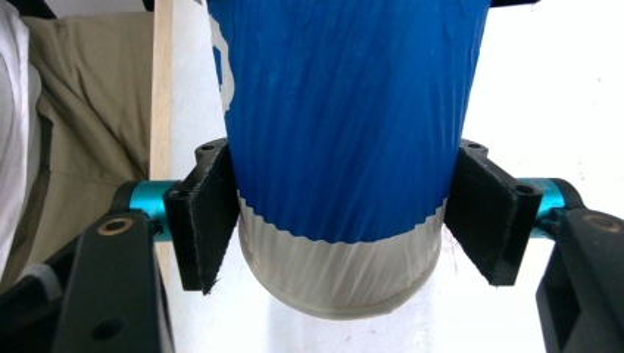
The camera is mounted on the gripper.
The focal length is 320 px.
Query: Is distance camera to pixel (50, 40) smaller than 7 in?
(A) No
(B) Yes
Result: (A)
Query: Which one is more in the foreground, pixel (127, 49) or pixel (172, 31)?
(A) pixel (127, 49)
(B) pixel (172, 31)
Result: (B)
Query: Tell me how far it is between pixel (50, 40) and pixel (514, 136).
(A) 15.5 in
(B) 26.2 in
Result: (A)
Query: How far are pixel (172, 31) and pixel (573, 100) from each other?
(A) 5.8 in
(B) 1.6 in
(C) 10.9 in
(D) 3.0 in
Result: (C)
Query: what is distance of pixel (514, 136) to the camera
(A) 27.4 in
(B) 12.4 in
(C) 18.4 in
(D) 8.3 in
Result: (D)
